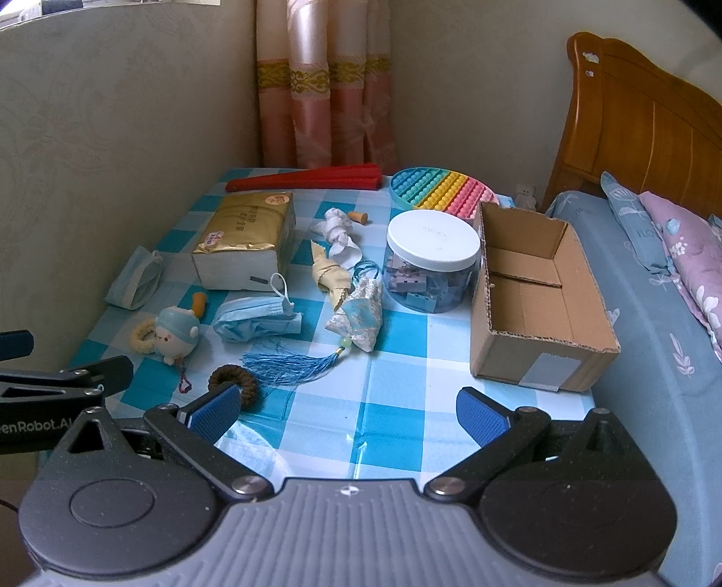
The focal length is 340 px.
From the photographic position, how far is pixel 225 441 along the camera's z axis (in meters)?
0.238

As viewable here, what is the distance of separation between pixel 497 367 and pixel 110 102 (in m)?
0.499

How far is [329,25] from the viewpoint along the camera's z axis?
498 millimetres

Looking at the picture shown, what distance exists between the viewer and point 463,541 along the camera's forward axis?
1.75 inches

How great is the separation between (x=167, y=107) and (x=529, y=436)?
21.12 inches

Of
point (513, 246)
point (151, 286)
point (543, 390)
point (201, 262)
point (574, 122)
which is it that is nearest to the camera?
point (543, 390)

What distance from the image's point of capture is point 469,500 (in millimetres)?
58

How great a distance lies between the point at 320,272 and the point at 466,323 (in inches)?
6.39

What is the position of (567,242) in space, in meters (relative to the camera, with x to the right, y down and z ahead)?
(0.283, -0.088, 0.369)

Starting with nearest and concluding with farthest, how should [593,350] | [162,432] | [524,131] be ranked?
[162,432] < [593,350] < [524,131]

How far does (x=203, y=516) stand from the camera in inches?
1.90

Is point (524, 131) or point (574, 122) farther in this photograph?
point (524, 131)

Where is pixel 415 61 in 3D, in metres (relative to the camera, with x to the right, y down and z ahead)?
(0.215, -0.840, 0.900)

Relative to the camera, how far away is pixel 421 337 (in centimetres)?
32.2

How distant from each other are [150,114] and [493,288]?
0.499 m

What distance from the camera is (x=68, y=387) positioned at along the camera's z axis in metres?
0.097

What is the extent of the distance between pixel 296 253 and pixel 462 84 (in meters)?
0.982

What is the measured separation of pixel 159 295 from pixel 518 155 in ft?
4.089

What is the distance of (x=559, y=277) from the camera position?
38.2cm

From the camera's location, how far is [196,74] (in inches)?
15.77

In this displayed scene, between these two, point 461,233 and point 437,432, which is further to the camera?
point 461,233

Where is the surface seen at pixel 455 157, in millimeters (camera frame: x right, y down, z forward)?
(390, -571, 1131)

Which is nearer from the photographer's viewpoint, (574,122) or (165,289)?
(165,289)
